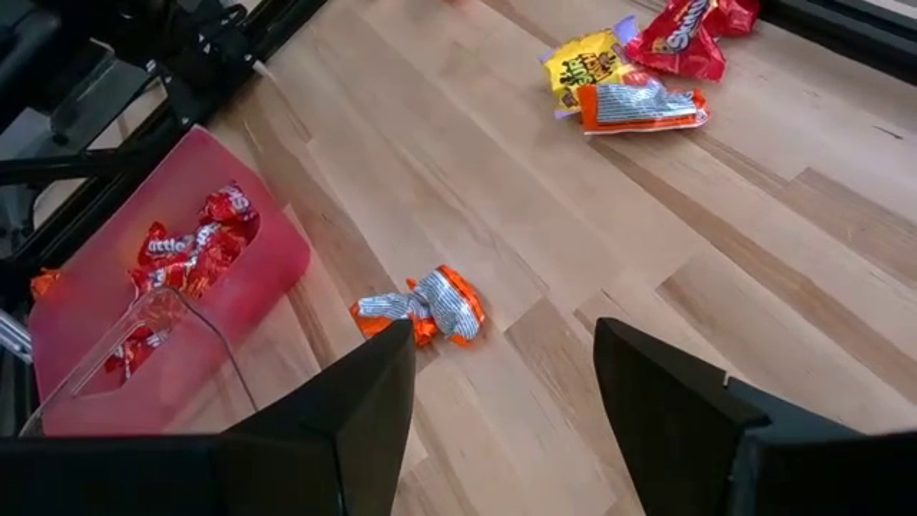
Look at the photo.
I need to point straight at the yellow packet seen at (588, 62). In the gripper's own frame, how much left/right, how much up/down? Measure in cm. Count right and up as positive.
[8, 7]
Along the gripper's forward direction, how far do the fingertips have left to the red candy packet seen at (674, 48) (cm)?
25
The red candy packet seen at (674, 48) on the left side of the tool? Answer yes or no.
No
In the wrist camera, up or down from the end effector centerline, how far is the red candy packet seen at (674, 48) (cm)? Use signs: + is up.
8
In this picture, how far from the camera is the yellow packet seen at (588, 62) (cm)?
35
